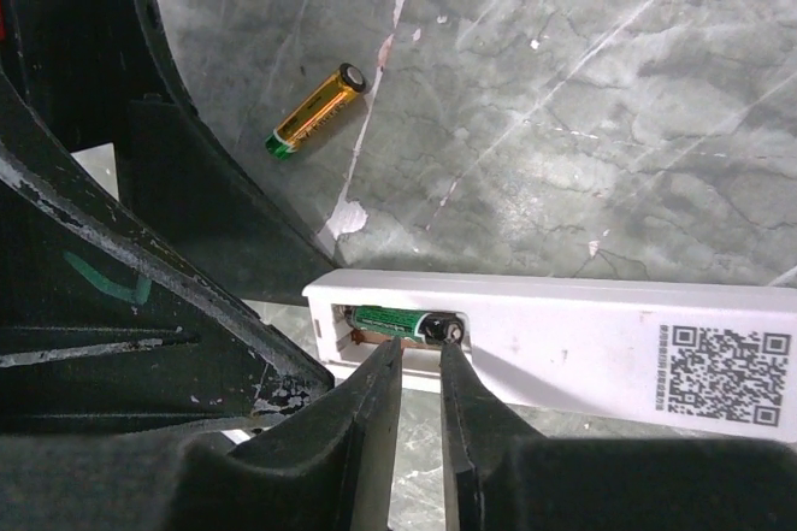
Looking down the gripper's axis, the fingertips are behind the gold battery seen at (342, 87) by 6.9 cm.
Looking down the gripper's axis, the fingertips are behind the green battery seen at (431, 328) by 1.2 cm.
With respect to the gripper tips, the lateral displacement of the green battery seen at (431, 328) is 0.3 cm right.
Measured sideways from the fingers, the position of the gold battery seen at (342, 87) is 2.4 cm left.
